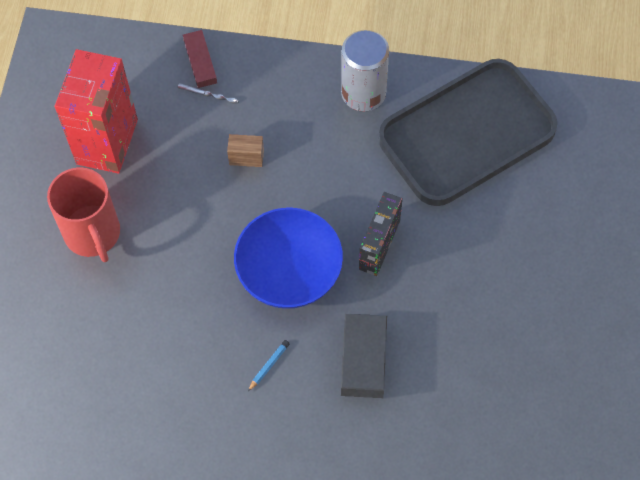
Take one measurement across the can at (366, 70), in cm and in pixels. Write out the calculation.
True span ≈ 6.5 cm
Endpoints: (341, 69), (387, 71)
Span in the image = sqrt((387 - 341)^2 + (71 - 69)^2) = 46 px
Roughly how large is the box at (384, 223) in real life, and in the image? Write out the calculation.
True span ≈ 11.4 cm
Endpoints: (364, 271), (396, 196)
Span in the image = sqrt((396 - 364)^2 + (271 - 196)^2) = 82 px
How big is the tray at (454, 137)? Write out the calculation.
True span ≈ 24.1 cm
Endpoints: (398, 171), (535, 90)
Span in the image = sqrt((535 - 398)^2 + (171 - 90)^2) = 159 px
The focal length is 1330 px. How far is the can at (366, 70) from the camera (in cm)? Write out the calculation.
Distance from the camera = focal length * true span / span in the image = 1330 * 6.5 / 46 = 187.9 cm
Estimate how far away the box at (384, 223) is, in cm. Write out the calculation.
Distance from the camera = focal length * true span / span in the image = 1330 * 11.4 / 82 = 184.9 cm
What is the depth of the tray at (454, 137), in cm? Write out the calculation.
Distance from the camera = focal length * true span / span in the image = 1330 * 24.1 / 159 = 201.6 cm
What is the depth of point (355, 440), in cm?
174.5
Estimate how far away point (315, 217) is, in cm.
183.0
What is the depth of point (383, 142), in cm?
190.6
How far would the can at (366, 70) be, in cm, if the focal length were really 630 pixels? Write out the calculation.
Distance from the camera = focal length * true span / span in the image = 630 * 6.5 / 46 = 89.0 cm
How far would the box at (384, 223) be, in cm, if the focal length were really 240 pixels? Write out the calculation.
Distance from the camera = focal length * true span / span in the image = 240 * 11.4 / 82 = 33.4 cm
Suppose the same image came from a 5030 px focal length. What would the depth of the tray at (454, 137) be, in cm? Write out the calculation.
Distance from the camera = focal length * true span / span in the image = 5030 * 24.1 / 159 = 762.4 cm
